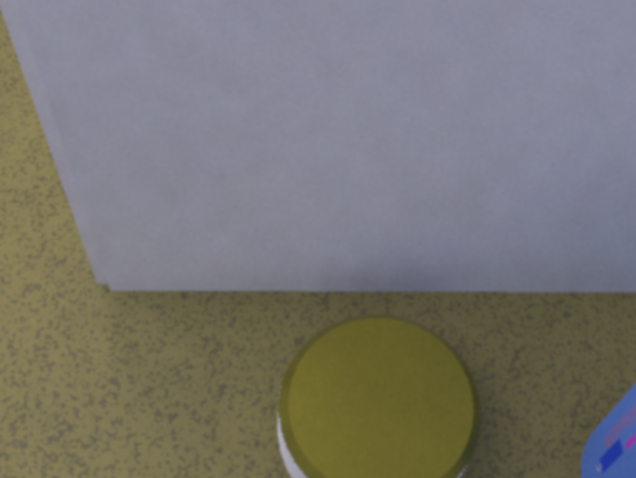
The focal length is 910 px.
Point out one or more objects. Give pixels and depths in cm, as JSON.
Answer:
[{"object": "can", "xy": [377, 419], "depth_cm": 37.4}]

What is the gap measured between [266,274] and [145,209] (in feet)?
0.242

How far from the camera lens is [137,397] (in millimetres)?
412

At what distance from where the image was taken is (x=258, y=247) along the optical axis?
1.330ft

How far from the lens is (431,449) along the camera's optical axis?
1.207 feet

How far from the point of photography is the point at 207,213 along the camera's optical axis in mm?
381

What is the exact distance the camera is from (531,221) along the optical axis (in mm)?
389

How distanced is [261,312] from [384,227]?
81 millimetres

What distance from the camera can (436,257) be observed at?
41.5 centimetres

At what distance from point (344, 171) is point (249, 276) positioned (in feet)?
0.312

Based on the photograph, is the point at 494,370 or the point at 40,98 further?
the point at 494,370

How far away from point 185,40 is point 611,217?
0.201 meters

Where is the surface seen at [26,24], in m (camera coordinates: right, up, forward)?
(-0.090, 0.066, 0.286)

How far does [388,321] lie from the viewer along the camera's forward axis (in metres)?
0.396

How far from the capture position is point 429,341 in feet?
1.286

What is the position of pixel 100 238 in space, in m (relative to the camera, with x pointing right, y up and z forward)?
(-0.093, 0.000, 0.397)
